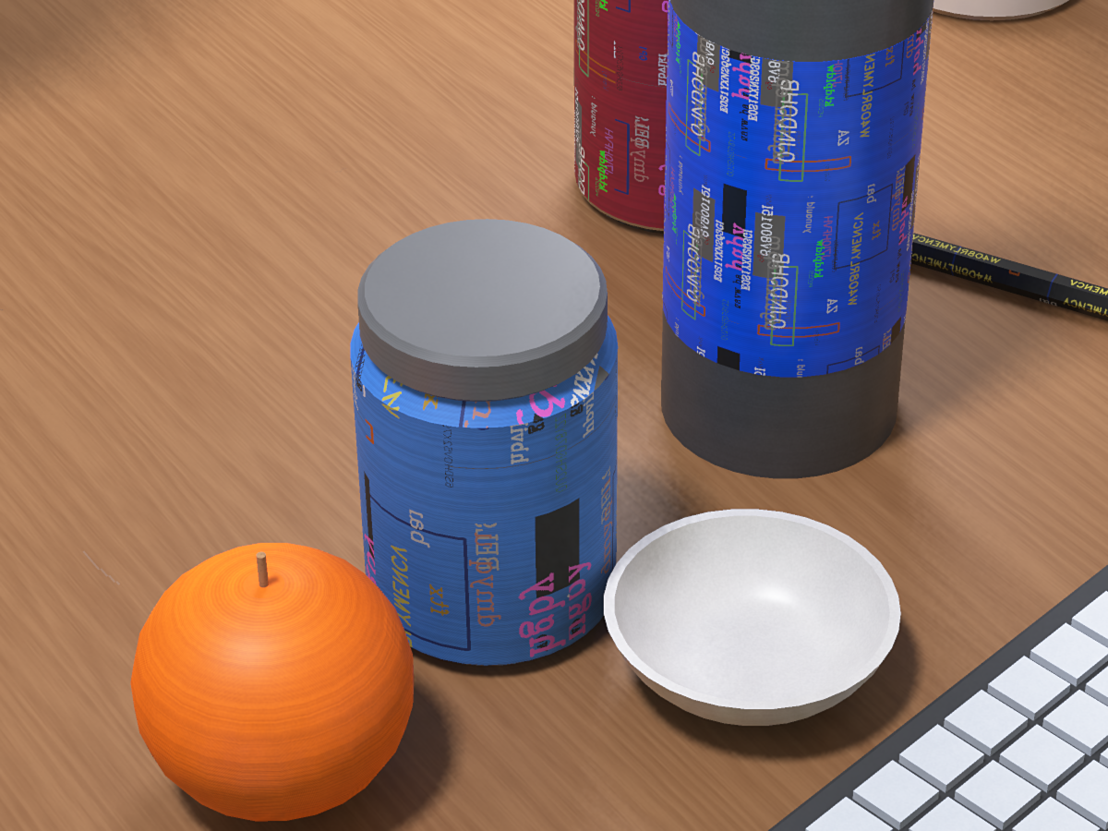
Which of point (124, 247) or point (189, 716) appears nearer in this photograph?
point (189, 716)

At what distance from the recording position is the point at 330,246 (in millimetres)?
949

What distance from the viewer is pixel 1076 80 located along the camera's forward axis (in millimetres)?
1031

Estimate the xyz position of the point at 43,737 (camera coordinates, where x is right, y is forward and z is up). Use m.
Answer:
(-0.143, 0.762, -0.090)

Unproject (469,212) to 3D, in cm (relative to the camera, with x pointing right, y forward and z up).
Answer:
(-3.0, 96.5, 7.2)

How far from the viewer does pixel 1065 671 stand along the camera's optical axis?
0.755 metres

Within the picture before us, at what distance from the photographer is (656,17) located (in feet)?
2.939

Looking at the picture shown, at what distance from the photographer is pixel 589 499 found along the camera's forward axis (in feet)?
2.476

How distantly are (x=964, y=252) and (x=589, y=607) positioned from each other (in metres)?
0.224

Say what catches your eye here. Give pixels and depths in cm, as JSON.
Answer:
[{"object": "jar", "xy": [487, 439], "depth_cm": 72.4}]

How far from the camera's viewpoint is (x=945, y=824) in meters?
0.710

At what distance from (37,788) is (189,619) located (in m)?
0.081

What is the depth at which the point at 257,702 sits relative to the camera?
2.270 feet

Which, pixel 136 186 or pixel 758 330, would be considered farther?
pixel 136 186

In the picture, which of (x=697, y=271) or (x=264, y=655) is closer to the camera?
(x=264, y=655)

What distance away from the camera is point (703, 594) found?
79.6 centimetres

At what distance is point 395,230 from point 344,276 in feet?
0.105

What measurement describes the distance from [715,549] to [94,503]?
7.65 inches
